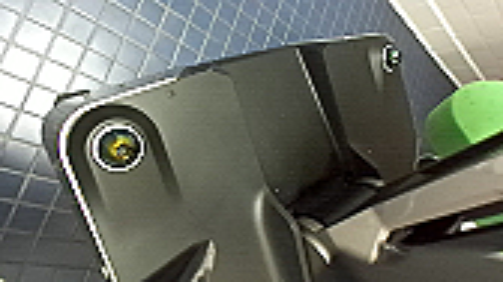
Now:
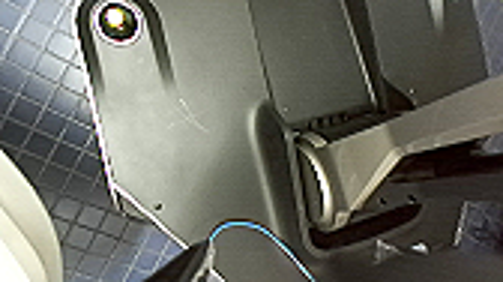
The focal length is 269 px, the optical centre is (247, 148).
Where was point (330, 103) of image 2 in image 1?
[311, 173]
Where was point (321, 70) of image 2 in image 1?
[300, 144]
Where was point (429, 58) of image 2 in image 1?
[378, 121]
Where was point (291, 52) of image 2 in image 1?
[273, 132]
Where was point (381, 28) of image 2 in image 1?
[344, 103]
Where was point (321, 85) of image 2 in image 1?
[302, 158]
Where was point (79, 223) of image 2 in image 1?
out of view
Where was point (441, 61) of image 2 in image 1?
[386, 121]
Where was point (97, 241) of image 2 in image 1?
out of view
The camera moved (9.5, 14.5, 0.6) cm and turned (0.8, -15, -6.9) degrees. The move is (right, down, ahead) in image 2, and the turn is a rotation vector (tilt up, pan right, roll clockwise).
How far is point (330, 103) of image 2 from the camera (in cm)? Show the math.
Same point in image 1: (311, 173)
Lens distortion: small
Without the rotation = (311, 173) rotated by (-0.8, 15, 6.9) degrees = (388, 192)
Shift in y = 192 - 103 = 89 px
Pixels from centre = 192 - 148 = 44 px
Depth = (focal length * move down - pixels from centre * move ahead) / shift = (269 * 14.5 - 44 * 0.6) / 89 = (3900.5 - 26.4) / 89 = 3874.1 / 89 = 43.5 cm
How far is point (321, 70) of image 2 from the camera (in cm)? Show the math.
Same point in image 1: (300, 144)
Lens distortion: small
Without the rotation = (300, 144) rotated by (-0.8, 15, 6.9) degrees = (379, 159)
Shift in y = 159 - 70 = 89 px
Pixels from centre = 159 - 148 = 11 px
Depth = (focal length * move down - pixels from centre * move ahead) / shift = (269 * 14.5 - 11 * 0.6) / 89 = (3900.5 - 6.6) / 89 = 3893.9 / 89 = 43.8 cm
